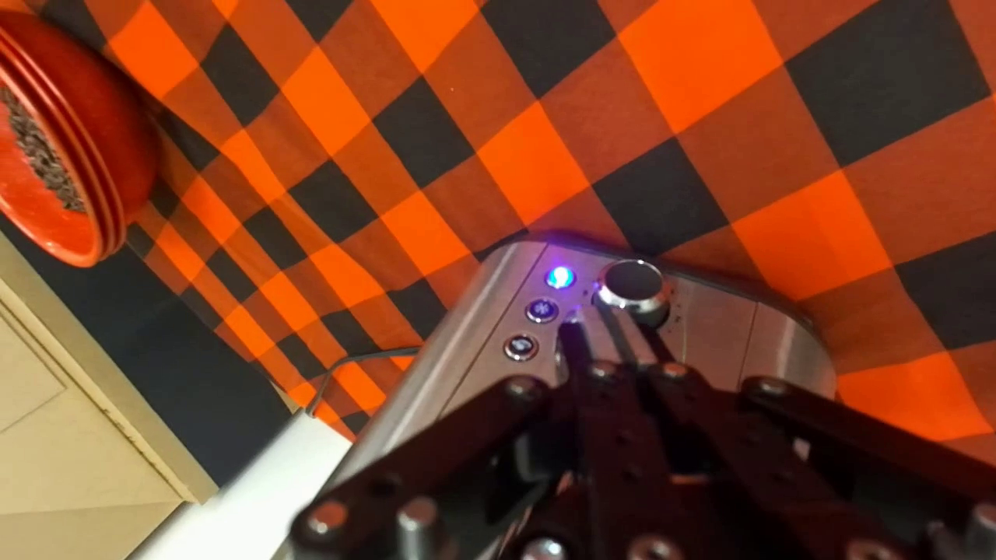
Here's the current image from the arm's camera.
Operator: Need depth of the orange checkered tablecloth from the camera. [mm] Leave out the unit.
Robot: 311
